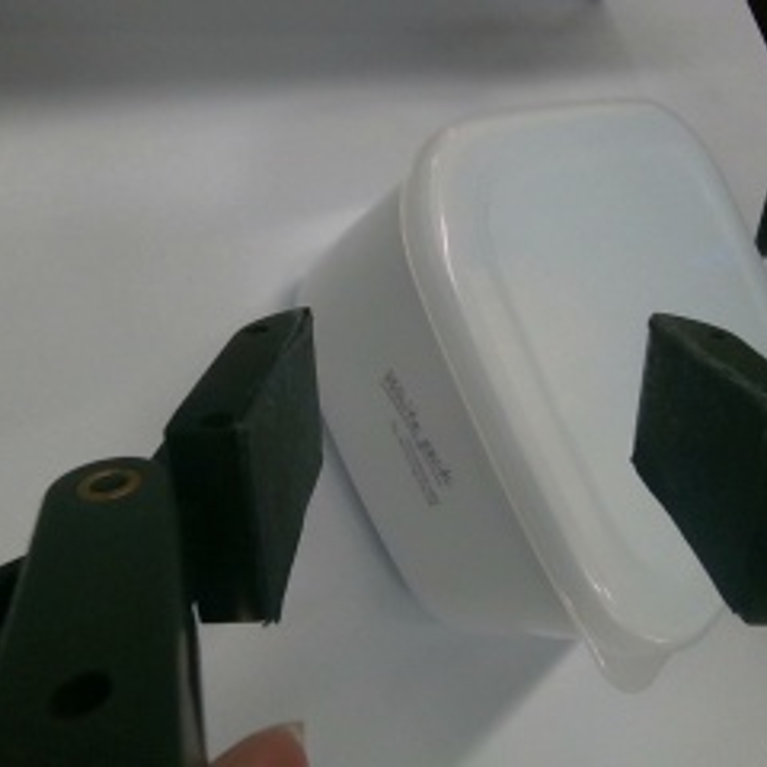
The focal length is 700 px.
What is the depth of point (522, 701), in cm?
18.8
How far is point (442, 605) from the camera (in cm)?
16.2
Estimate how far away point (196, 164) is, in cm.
16.9
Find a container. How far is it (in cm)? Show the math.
Location: (557, 273)
Edges: (453, 126), (675, 653)
Apparent span = √((675 - 453)² + (653 - 126)²) = 572 px
Real span ≈ 10.5 cm
Depth = focal length · real span / apparent span = 700 · 10.5 / 572 = 12.8 cm
